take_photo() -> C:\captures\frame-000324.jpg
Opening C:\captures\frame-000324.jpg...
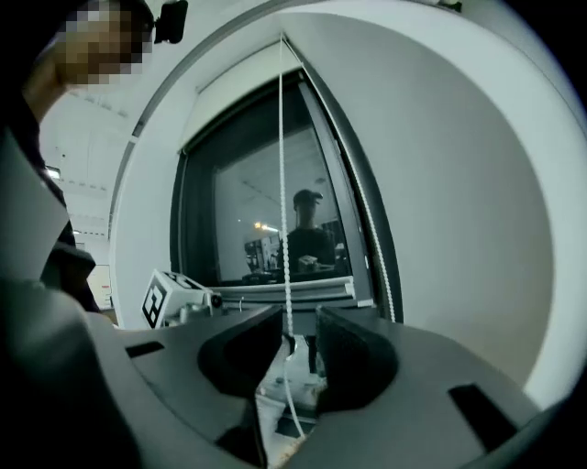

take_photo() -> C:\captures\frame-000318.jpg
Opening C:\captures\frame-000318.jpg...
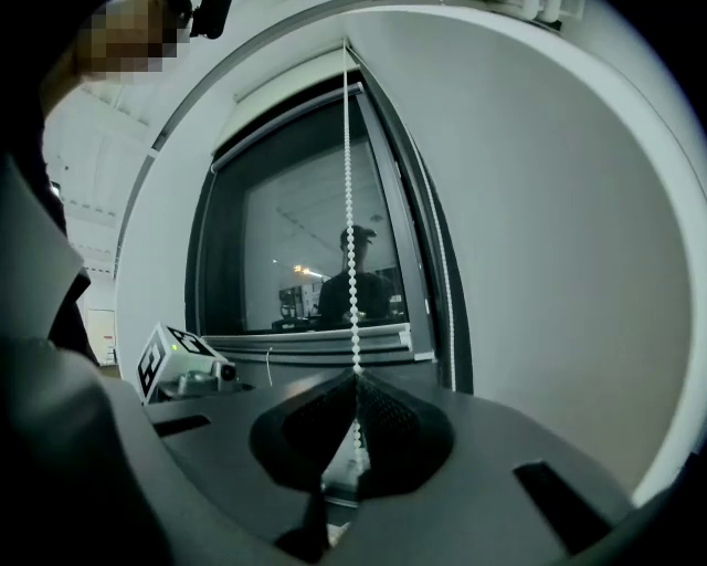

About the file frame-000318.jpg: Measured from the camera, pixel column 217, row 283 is 457 millimeters away.
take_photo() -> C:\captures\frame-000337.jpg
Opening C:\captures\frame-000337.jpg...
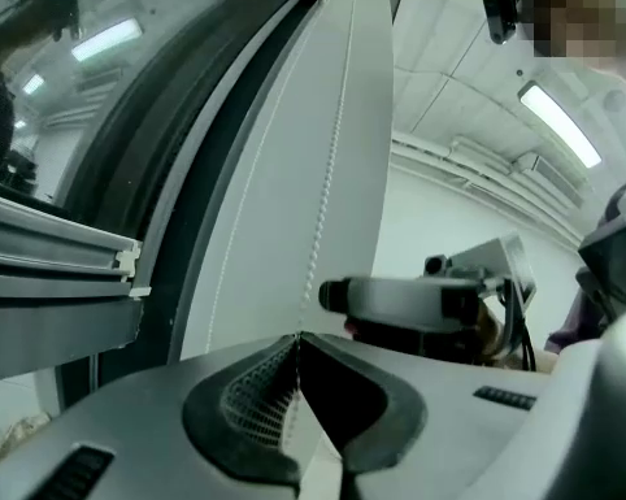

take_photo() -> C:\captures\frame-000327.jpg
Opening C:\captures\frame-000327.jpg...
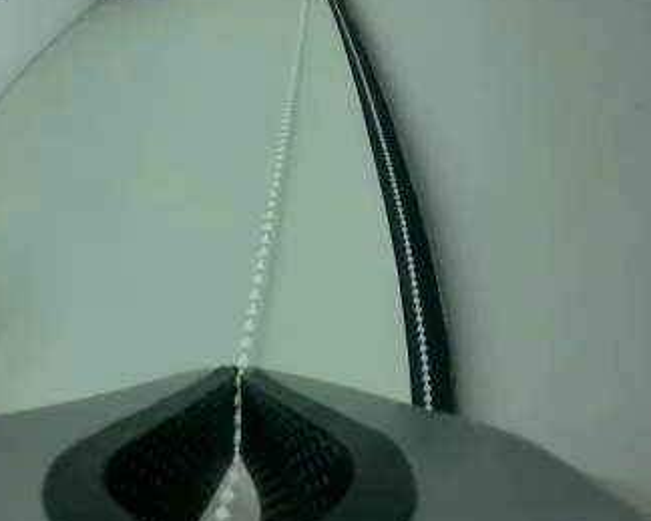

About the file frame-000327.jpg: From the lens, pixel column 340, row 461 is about 66 millimeters away.
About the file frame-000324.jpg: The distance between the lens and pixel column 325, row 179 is 333 millimeters.
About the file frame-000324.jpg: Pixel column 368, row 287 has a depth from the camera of 251 millimeters.
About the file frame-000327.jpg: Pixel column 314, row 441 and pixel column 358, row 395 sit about 20 millimeters from each other.
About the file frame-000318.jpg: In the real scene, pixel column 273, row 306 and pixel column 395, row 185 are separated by 382 millimeters, point to point.
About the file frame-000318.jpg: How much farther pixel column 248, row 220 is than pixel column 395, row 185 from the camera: 145 millimeters.
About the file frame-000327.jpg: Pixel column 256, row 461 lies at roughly 100 millimeters from the camera.
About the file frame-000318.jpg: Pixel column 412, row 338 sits 257 millimeters from the camera.
